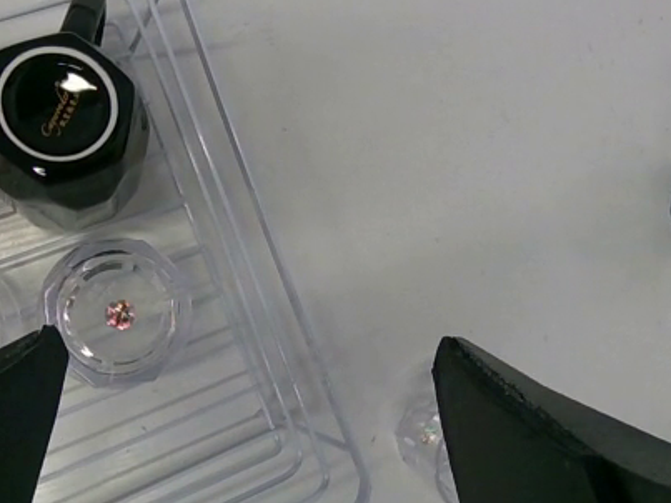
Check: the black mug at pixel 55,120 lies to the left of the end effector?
yep

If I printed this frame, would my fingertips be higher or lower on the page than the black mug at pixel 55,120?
lower

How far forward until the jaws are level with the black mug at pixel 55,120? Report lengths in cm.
12.9 cm

